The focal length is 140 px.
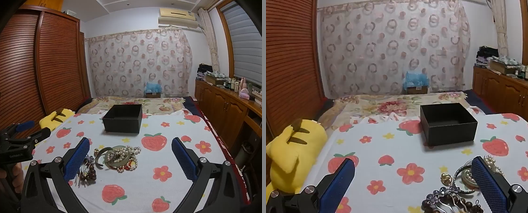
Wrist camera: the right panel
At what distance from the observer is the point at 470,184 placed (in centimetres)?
21.1

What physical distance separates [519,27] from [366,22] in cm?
223.6

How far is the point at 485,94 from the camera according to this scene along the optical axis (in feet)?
6.079

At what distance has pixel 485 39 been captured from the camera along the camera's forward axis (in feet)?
6.259

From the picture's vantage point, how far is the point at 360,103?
1378mm

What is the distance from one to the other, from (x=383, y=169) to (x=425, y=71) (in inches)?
81.30

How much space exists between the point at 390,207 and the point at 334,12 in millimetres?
2478

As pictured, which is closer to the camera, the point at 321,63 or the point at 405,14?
the point at 405,14

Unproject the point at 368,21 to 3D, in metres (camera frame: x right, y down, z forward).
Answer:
(-0.456, -1.262, 1.858)

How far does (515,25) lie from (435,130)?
2.278m

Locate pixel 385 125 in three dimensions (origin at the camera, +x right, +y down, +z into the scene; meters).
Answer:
(-0.036, 0.061, 0.447)

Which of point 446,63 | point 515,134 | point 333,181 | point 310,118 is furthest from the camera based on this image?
point 446,63

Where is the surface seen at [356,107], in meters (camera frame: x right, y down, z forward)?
(-0.376, 0.004, 1.299)

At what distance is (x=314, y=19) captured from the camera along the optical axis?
3.227ft

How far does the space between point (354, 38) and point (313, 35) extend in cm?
99.0

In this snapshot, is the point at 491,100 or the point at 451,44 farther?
the point at 451,44

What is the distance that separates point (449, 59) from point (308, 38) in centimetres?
191.9

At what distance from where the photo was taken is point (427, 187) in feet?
0.755

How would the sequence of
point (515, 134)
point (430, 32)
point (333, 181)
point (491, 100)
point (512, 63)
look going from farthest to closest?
point (430, 32) → point (491, 100) → point (512, 63) → point (515, 134) → point (333, 181)

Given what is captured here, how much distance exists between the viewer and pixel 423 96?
1463mm

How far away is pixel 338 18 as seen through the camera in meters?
1.803

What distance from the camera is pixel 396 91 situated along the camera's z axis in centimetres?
227.6

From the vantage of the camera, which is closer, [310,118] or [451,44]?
[310,118]
